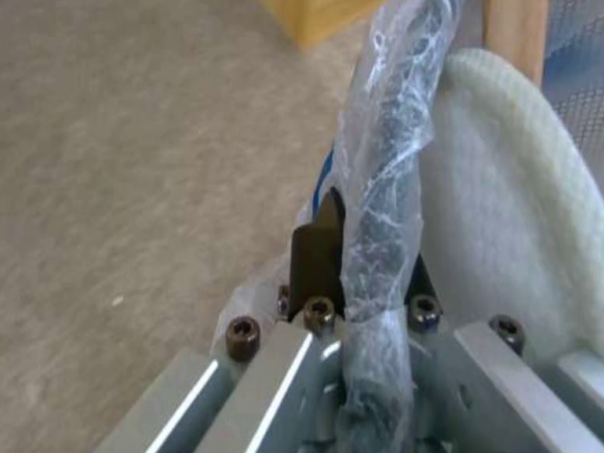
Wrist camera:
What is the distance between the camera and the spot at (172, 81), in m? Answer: approximately 0.460 metres
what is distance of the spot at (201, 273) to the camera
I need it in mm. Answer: approximately 367 millimetres
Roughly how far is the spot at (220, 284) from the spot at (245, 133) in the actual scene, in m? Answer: approximately 0.145 metres
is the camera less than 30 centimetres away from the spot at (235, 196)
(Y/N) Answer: N
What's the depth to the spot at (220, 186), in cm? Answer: approximately 41.1 centimetres
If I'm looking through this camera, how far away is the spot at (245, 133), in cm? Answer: approximately 44.5 centimetres
